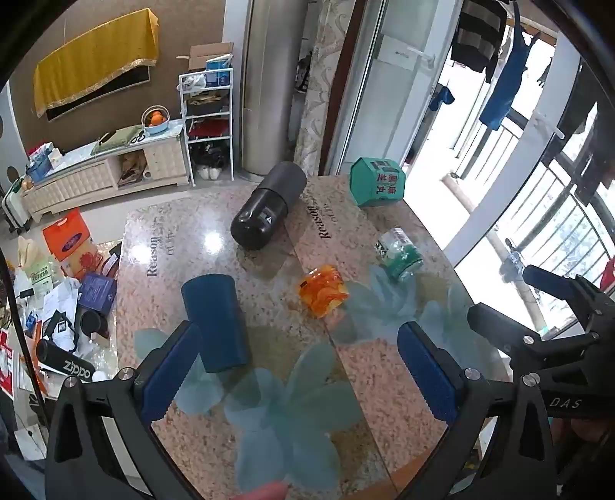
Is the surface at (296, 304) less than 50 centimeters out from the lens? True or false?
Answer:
true
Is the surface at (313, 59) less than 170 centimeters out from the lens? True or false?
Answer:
true
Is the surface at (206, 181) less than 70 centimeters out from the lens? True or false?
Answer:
false
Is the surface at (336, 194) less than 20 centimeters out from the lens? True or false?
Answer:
false
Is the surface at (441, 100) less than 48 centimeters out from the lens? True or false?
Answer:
false
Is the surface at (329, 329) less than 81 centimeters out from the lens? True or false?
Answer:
true
